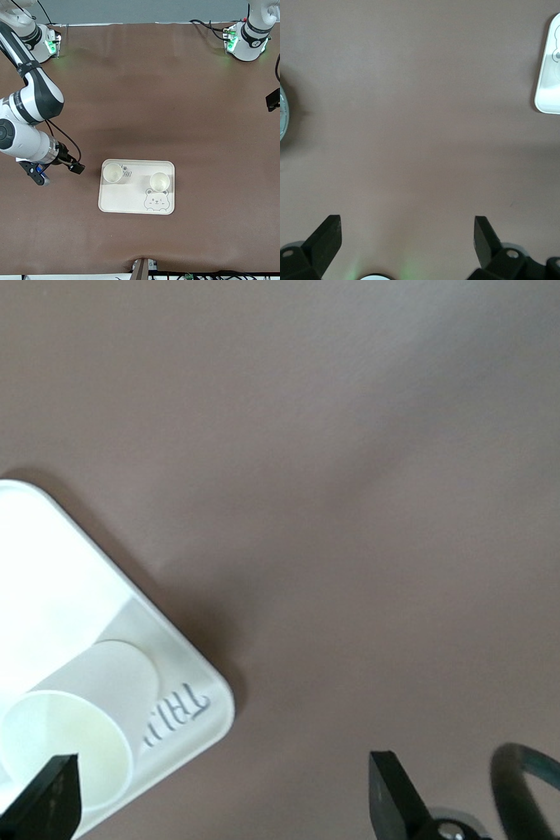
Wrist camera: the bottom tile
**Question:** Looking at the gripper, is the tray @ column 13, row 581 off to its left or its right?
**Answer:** left

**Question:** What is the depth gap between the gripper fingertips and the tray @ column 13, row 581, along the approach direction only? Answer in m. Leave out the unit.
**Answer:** 0.167

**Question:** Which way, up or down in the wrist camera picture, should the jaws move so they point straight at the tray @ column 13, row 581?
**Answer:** up

